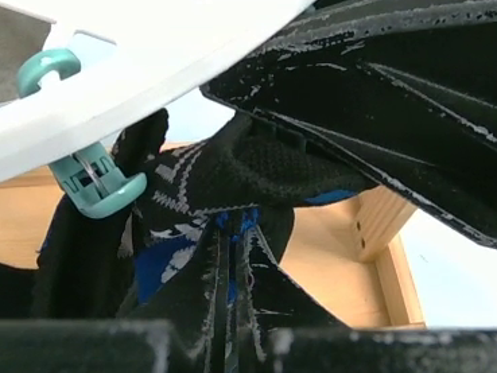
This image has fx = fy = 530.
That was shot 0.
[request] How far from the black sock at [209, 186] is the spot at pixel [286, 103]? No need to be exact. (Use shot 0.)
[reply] About 3 centimetres
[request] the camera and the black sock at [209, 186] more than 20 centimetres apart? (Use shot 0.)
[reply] No
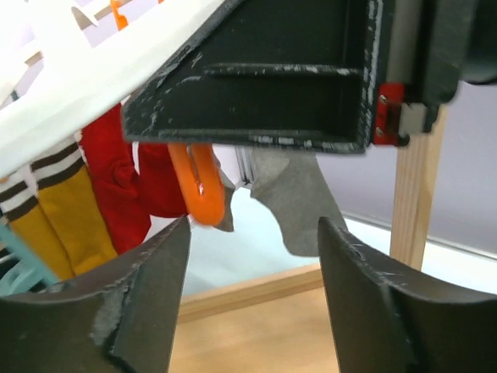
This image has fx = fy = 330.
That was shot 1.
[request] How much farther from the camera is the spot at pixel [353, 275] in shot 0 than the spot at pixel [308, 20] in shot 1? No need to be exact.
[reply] 46 centimetres
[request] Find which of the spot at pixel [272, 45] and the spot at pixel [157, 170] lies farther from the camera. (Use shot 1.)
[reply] The spot at pixel [157, 170]
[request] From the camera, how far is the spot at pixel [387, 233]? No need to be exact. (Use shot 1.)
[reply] About 66 centimetres
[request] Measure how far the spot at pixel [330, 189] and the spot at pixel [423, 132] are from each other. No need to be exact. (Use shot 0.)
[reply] About 3 centimetres
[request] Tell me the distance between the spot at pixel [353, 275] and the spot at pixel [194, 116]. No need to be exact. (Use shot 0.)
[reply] About 27 centimetres
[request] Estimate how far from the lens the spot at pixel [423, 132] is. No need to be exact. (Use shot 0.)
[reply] About 13 centimetres
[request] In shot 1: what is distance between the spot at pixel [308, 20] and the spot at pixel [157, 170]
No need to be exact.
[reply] About 34 centimetres
